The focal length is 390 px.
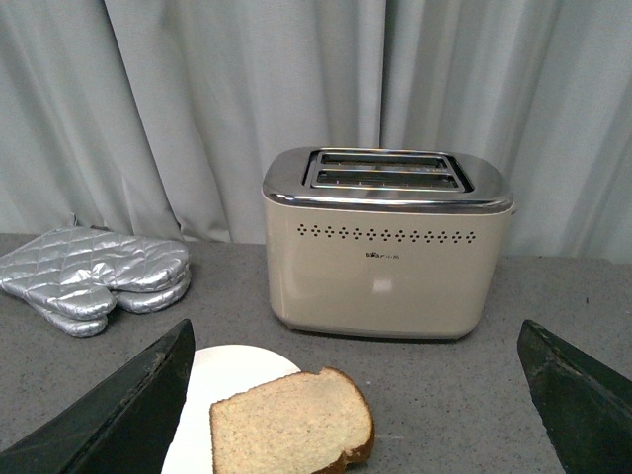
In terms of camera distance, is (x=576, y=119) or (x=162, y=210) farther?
(x=162, y=210)

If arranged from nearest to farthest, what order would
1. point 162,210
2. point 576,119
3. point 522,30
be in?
point 522,30
point 576,119
point 162,210

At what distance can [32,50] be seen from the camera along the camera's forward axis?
0.515m

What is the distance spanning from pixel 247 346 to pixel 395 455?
19.8 cm

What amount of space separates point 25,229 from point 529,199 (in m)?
0.839

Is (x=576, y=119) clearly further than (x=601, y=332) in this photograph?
Yes

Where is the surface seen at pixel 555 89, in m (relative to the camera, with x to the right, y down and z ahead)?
(0.327, -0.208, 0.532)

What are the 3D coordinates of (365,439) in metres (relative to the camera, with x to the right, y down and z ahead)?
(0.039, 0.158, 0.311)

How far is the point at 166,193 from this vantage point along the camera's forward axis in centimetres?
60.0

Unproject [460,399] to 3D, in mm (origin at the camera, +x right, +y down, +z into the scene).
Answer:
(144, 158, 389)

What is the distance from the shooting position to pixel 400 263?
0.393 m

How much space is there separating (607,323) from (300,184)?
0.420 m

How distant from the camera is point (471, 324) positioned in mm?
441

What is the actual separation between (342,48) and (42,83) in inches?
16.48

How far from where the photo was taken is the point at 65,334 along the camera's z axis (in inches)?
18.45

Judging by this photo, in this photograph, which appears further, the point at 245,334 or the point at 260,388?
the point at 245,334

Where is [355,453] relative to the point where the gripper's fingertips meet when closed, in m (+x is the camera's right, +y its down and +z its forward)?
(0.023, 0.143, 0.203)

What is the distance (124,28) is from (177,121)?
0.122 m

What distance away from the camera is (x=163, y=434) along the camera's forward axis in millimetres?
84

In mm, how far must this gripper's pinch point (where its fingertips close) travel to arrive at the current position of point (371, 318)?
343

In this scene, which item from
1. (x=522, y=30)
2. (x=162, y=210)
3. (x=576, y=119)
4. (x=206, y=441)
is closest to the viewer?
(x=206, y=441)

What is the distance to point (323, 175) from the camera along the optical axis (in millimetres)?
416

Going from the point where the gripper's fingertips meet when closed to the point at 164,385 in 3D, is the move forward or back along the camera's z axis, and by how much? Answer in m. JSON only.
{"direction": "back", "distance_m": 0.018}

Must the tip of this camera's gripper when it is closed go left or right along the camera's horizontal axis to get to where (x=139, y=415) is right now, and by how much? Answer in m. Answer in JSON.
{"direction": "left", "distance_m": 0.041}

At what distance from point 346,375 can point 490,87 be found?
408mm

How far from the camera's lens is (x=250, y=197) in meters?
0.638

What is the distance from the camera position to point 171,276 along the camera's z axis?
1.650 ft
